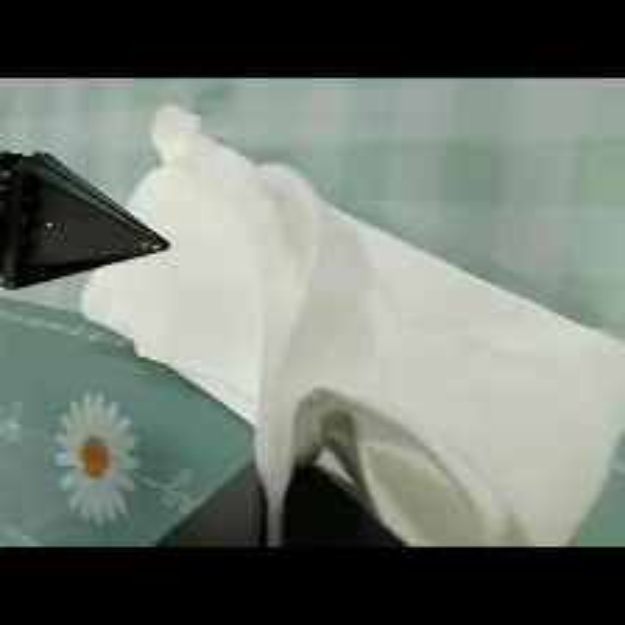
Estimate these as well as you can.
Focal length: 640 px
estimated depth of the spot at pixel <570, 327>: 36.5 cm.
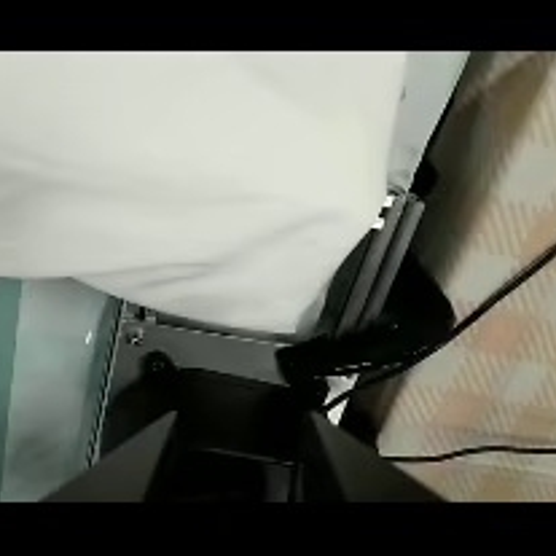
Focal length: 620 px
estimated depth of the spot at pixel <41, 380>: 37.0 cm.
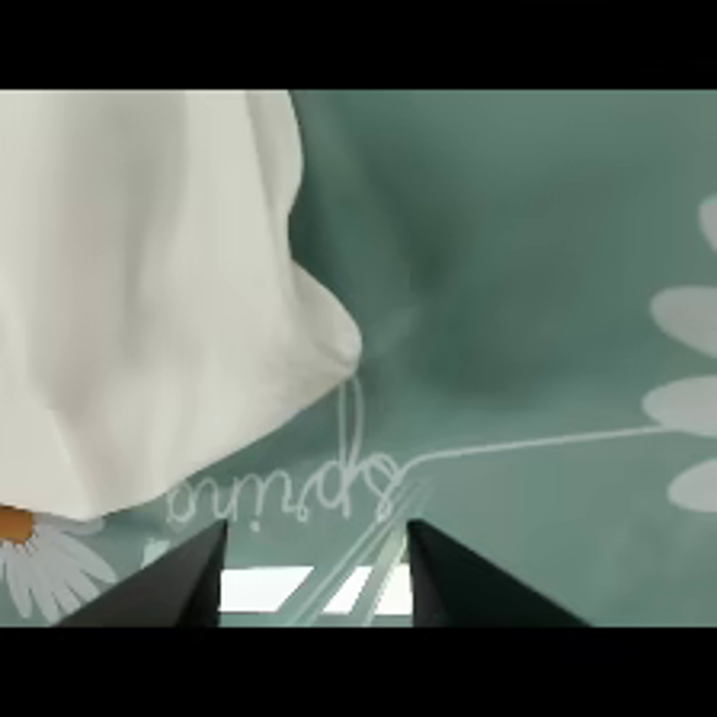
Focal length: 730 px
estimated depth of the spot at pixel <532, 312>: 17.6 cm.
